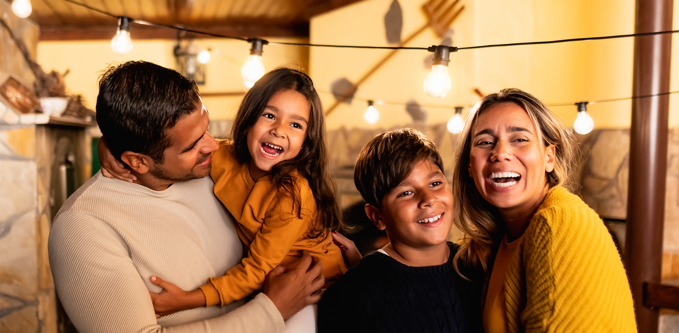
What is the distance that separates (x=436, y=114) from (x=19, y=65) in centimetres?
362

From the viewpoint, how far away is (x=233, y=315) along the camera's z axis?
1.18 metres

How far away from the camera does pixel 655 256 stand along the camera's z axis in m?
2.65

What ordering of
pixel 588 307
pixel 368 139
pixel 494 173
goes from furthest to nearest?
pixel 368 139 → pixel 494 173 → pixel 588 307

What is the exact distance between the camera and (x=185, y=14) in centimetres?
406

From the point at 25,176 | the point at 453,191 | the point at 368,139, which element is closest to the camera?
the point at 453,191

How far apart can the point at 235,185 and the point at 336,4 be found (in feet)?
9.83

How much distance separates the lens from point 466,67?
359 centimetres

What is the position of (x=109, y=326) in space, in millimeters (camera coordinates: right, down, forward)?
(-542, 374, 1022)

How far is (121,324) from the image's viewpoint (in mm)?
1025

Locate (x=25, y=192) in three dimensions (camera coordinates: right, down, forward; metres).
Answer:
(-2.34, 0.20, 3.24)

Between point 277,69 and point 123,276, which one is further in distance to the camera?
point 277,69

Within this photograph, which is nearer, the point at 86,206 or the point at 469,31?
the point at 86,206

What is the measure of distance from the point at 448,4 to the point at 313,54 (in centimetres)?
131

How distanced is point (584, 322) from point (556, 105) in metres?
2.88

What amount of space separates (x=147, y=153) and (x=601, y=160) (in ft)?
10.6

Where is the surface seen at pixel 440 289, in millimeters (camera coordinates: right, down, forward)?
(311, 379, 1347)

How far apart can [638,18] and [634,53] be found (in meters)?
0.22

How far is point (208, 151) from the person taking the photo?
4.32ft

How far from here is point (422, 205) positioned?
4.36 ft

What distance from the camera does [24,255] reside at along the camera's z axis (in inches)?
128

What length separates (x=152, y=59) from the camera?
14.7ft

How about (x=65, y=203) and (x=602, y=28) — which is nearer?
(x=65, y=203)
